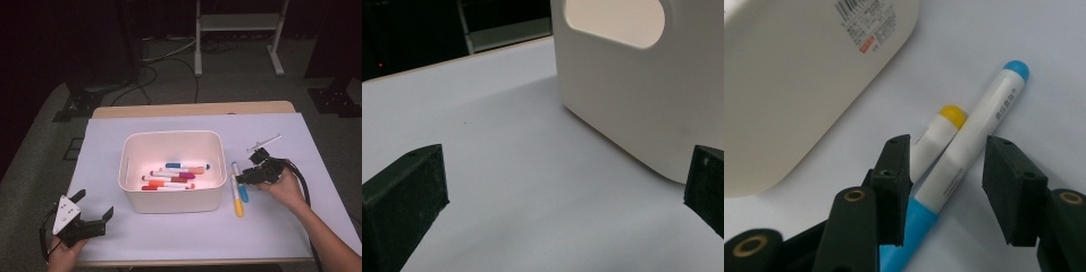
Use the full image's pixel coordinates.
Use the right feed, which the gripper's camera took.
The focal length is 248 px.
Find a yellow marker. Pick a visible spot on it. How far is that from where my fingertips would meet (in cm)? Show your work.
Where the fingertips would meet: pixel (943, 151), depth ≈ 11.2 cm
Yellow marker: pixel (939, 131), depth ≈ 12.8 cm
Ahead = object depth − fingertip depth = 12.8 − 11.2 = 1.6 cm
Right of the fingertips ≈ -0.1 cm
Down from the fingertips ≈ -0.9 cm
Distance = √(ahead² + right² + down²) = √(1.6² + (-0.1)² + (-0.9)²) = 1.8 cm
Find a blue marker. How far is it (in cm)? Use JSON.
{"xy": [978, 136], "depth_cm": 12.4}
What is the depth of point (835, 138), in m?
0.151
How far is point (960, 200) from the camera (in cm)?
12.6
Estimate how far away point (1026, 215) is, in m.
0.071
